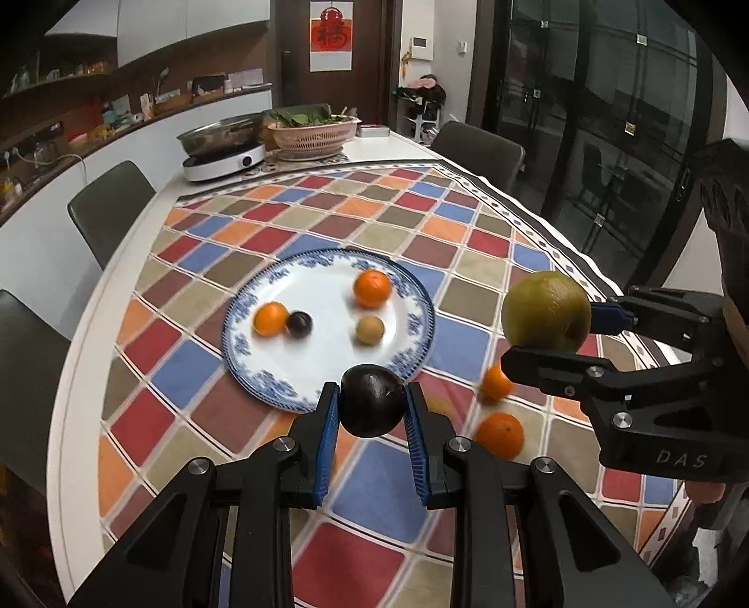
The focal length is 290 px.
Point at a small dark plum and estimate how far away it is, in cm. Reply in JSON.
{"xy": [373, 395], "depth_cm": 10.4}
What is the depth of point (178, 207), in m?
0.512
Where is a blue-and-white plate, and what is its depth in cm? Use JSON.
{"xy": [282, 370], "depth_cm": 24.4}
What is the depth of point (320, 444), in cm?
7.9
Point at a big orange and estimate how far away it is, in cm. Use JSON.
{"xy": [500, 433], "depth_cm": 18.2}
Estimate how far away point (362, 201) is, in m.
0.491
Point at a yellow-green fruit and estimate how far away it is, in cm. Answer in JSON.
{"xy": [547, 309], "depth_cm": 11.0}
